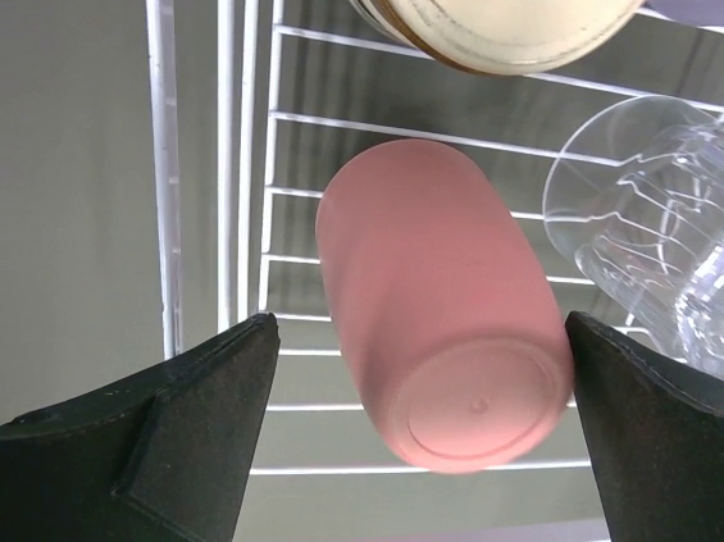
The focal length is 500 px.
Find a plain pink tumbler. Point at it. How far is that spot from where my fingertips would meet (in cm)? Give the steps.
Where the fingertips would meet: pixel (419, 325), depth ≈ 14.9 cm
Plain pink tumbler: pixel (454, 344), depth ≈ 11.5 cm
Forward = object depth - fingertip depth = 11.5 - 14.9 = -3.4 cm
Right of the fingertips ≈ 0.8 cm
Down from the fingertips ≈ 0.0 cm
Distance = sqrt(forward^2 + right^2 + down^2) = sqrt((-3.4)^2 + 0.8^2 + 0.0^2) = 3.5 cm
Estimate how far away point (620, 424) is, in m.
0.107
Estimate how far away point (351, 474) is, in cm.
32.3
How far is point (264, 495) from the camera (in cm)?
31.7
